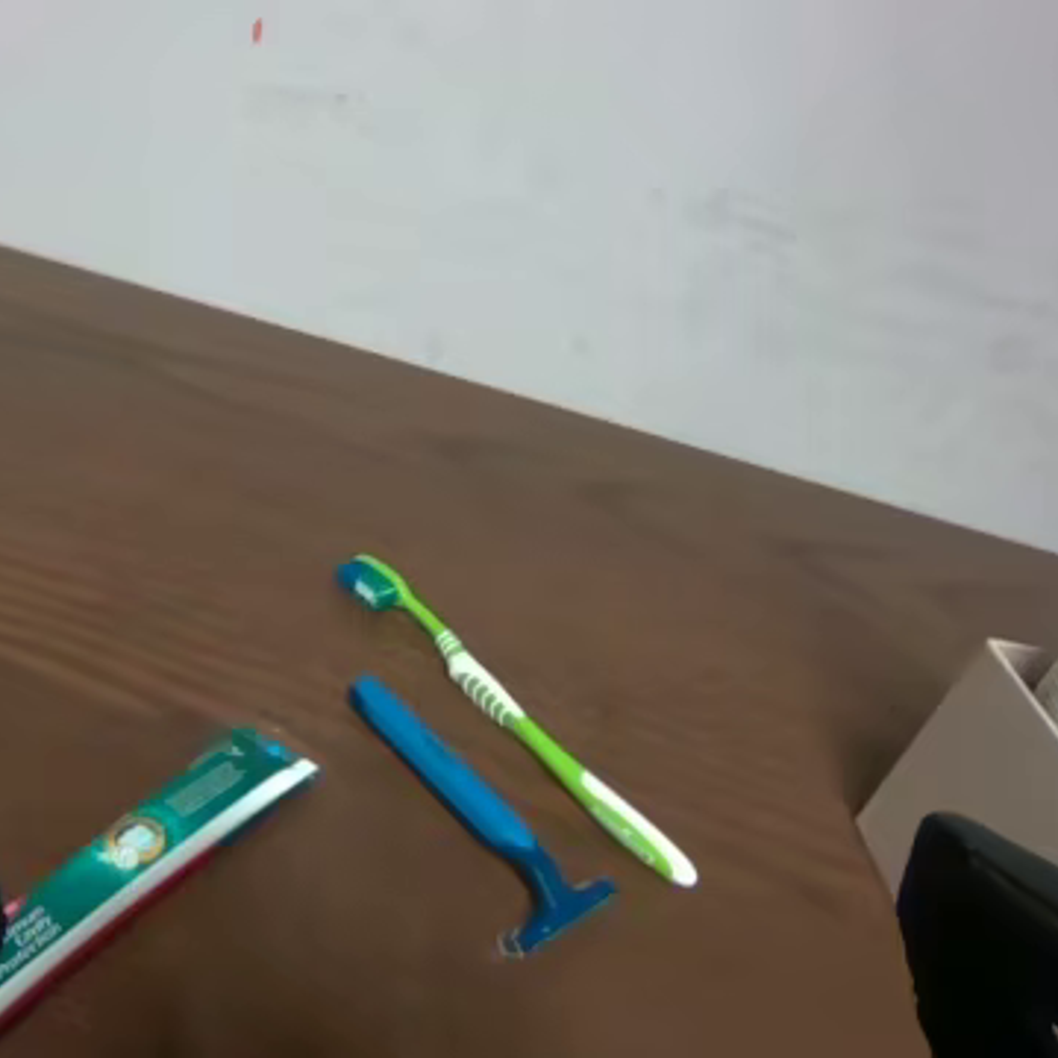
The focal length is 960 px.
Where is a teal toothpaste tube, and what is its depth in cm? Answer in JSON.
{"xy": [248, 774], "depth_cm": 29.5}
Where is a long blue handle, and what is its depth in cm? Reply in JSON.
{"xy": [483, 809], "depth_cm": 30.1}
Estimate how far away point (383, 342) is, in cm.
61.4
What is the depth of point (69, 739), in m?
0.304
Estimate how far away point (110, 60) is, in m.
0.550
